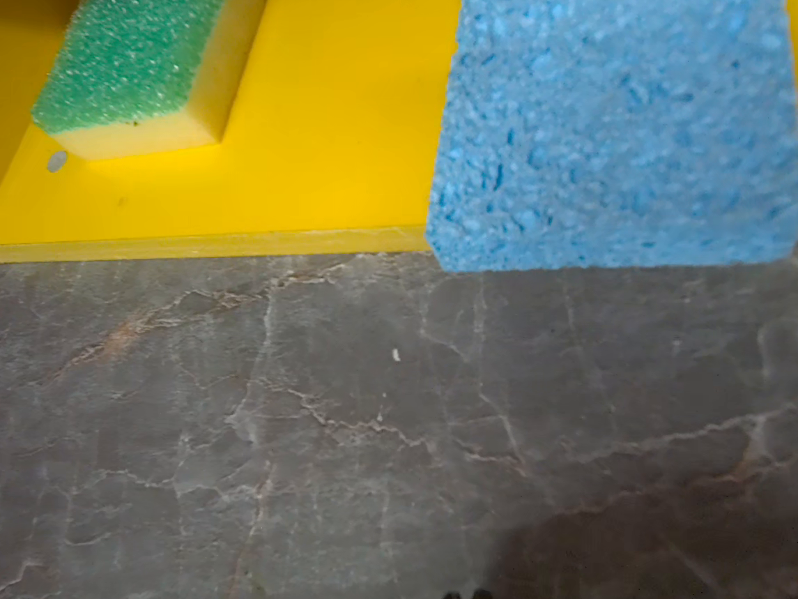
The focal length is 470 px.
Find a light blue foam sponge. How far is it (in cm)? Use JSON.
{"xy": [623, 130], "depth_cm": 10.1}
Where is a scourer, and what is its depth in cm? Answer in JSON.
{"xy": [144, 77], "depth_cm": 15.3}
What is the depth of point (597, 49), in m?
0.111
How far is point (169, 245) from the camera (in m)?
0.164
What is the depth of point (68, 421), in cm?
16.2
